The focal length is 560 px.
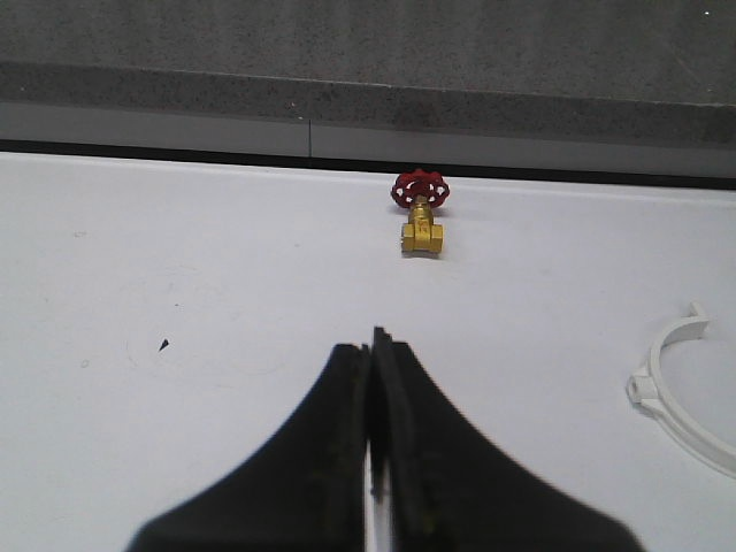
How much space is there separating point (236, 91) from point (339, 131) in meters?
0.10

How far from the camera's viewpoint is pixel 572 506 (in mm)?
65

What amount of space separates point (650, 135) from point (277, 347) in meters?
0.39

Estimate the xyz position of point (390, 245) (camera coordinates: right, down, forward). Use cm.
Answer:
(1.9, -0.4, 49.1)

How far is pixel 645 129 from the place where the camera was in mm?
525

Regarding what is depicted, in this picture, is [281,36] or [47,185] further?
[281,36]

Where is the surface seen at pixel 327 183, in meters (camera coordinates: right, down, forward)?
(-0.041, -0.066, 0.556)

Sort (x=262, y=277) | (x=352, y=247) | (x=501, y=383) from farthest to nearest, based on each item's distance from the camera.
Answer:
1. (x=352, y=247)
2. (x=262, y=277)
3. (x=501, y=383)

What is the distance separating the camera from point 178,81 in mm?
511

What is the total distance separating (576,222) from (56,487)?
1.483ft

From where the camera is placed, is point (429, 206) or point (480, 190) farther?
point (480, 190)

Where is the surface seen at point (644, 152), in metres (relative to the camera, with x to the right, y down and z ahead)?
(0.268, -0.095, 0.552)

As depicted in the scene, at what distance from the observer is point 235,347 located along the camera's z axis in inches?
15.78

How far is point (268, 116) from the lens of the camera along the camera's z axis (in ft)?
1.75

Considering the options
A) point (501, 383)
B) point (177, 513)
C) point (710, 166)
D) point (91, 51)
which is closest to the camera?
point (177, 513)

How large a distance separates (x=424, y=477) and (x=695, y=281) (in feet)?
1.58

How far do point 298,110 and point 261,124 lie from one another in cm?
4.1

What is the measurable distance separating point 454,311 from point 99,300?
27.0 centimetres

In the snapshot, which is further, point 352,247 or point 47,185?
point 47,185

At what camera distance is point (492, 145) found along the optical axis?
1.819 ft

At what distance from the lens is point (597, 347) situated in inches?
16.41

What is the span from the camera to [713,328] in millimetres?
433

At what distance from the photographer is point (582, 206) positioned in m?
0.55
